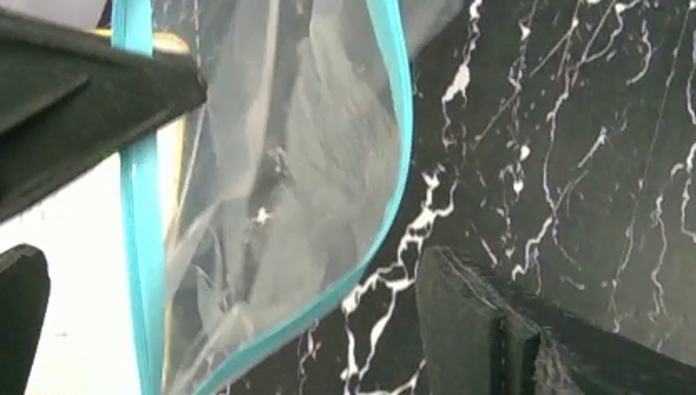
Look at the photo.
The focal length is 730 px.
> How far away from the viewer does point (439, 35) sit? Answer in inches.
20.3 inches
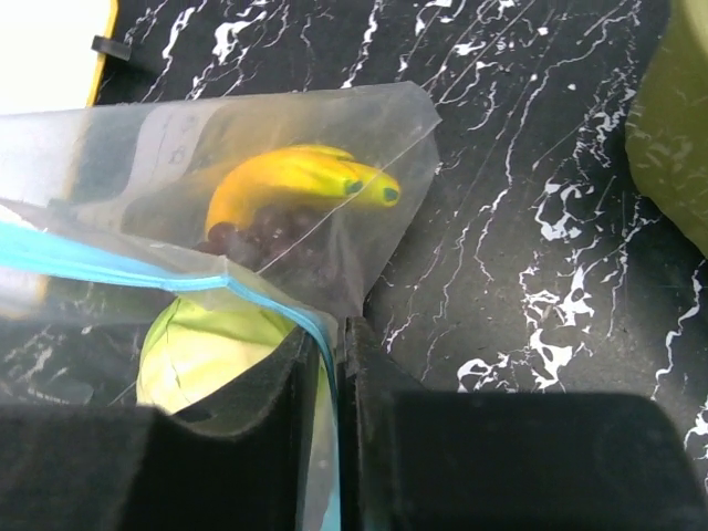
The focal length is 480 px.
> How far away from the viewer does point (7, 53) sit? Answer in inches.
15.7 inches
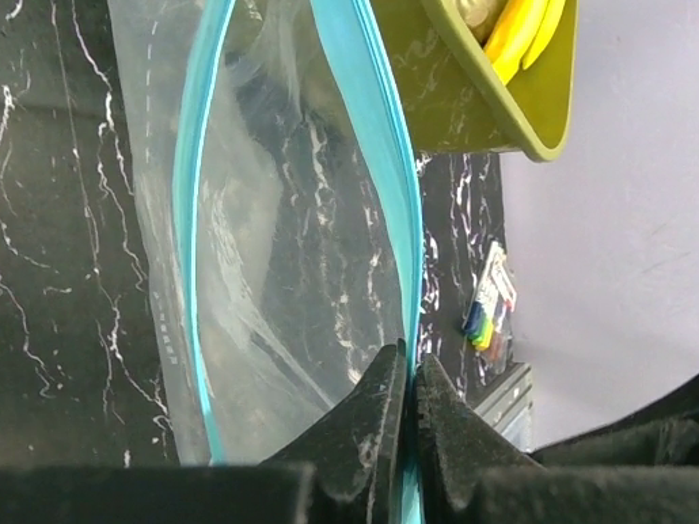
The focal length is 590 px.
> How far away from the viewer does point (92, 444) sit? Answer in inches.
12.2 inches
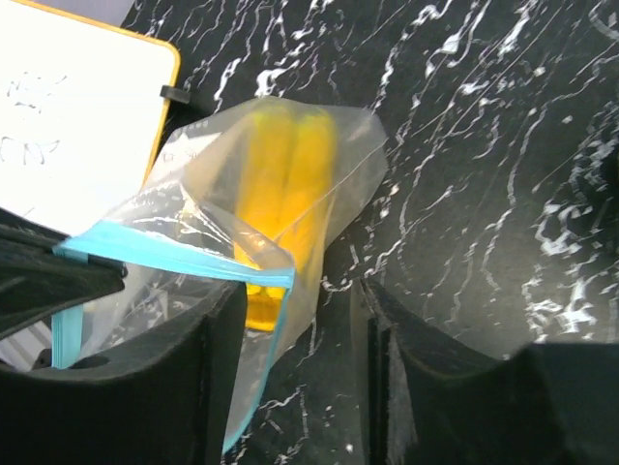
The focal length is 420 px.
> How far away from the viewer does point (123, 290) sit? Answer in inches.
7.7 inches
